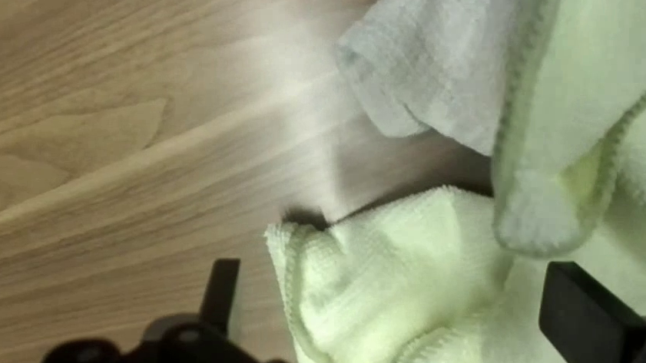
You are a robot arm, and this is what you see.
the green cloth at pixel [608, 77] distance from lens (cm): 13
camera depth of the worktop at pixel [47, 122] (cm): 26
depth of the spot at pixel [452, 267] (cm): 23
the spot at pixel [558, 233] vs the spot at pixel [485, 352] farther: spot at pixel [485, 352]
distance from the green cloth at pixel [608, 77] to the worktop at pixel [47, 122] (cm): 24
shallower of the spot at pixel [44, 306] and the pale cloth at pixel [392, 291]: pale cloth at pixel [392, 291]
